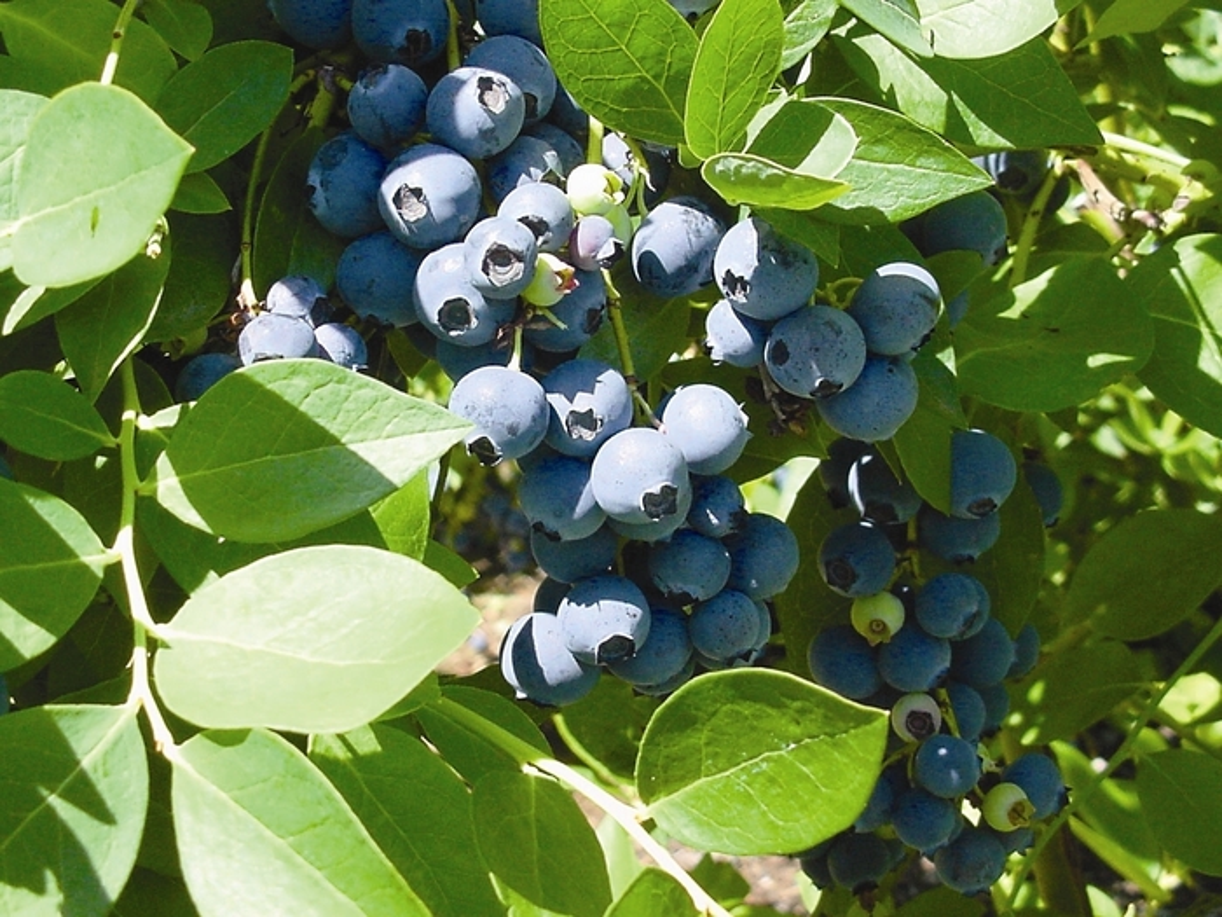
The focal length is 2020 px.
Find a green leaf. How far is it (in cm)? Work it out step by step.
Pixel: (308, 640)
Endpoints: (154, 671), (468, 605)
Apparent size = sqrt((468 - 154)^2 + (671 - 605)^2) = 321 px
True size: about 4.1 cm
Depth = focal length * true size / apparent size = 2020 * 4.1 / 321 = 25.8 cm
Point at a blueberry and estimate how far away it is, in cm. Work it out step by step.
Pixel: (346, 186)
Endpoints: (343, 133), (348, 238)
Apparent size = sqrt((348 - 343)^2 + (238 - 133)^2) = 105 px
True size: about 1.7 cm
Depth = focal length * true size / apparent size = 2020 * 1.7 / 105 = 32.7 cm
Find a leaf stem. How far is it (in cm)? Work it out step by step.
Pixel: (131, 566)
Endpoints: (124, 360), (166, 755)
Apparent size = sqrt((166 - 124)^2 + (755 - 360)^2) = 397 px
True size: about 5.6 cm
Depth = focal length * true size / apparent size = 2020 * 5.6 / 397 = 28.5 cm
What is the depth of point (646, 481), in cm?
30.4
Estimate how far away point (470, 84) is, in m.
0.314
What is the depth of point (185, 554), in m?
0.296
